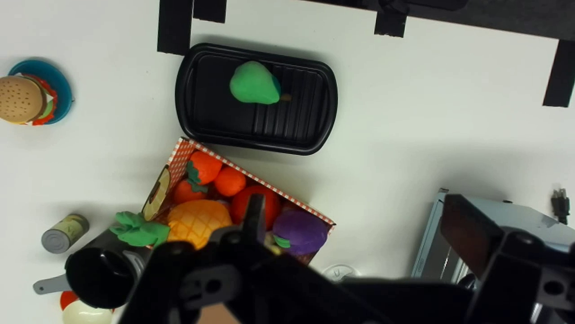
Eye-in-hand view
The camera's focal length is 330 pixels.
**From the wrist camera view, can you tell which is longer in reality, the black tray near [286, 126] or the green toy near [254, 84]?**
The black tray.

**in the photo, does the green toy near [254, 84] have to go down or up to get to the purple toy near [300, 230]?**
Down.

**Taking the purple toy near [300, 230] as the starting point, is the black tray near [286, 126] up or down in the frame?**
Up.

